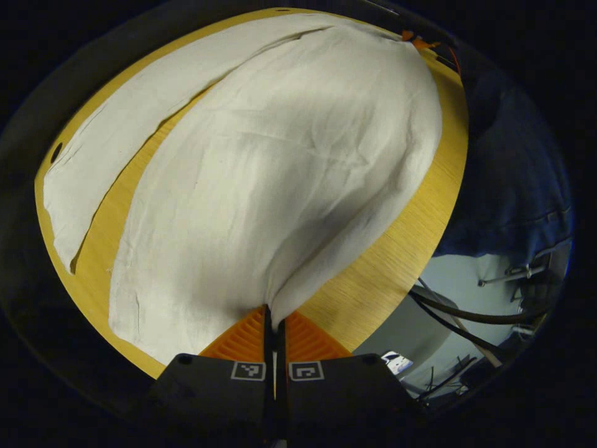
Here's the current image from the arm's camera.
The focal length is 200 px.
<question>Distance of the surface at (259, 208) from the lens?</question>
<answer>The surface at (259, 208) lies at roughly 0.137 m from the camera.</answer>
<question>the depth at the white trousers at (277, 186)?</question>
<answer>In this image, the depth of the white trousers at (277, 186) is roughly 0.139 m.</answer>
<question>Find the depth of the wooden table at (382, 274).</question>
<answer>The estimated depth of the wooden table at (382, 274) from the camera is 0.135 m.</answer>
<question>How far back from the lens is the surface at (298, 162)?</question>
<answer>Measured from the camera, the surface at (298, 162) is 0.141 m away.</answer>
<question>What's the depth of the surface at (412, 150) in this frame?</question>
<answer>Measured from the camera, the surface at (412, 150) is 0.141 m away.</answer>
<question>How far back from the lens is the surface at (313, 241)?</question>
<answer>The surface at (313, 241) appears at a camera distance of 0.136 m.</answer>
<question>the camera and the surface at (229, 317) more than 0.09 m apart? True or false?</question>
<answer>True.</answer>
